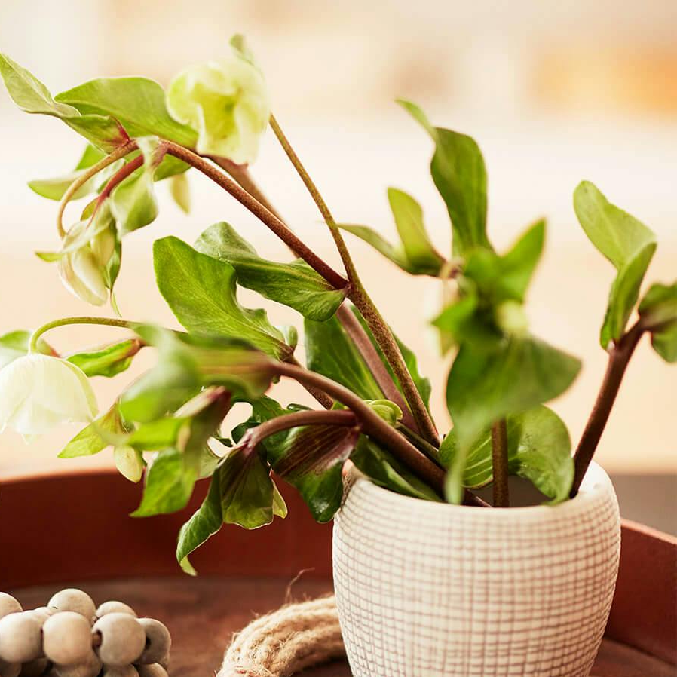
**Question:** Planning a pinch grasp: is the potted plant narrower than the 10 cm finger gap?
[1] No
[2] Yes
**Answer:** 1

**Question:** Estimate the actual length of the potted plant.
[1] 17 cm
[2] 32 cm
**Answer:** 2

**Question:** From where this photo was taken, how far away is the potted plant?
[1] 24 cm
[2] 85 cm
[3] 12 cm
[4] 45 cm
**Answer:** 2

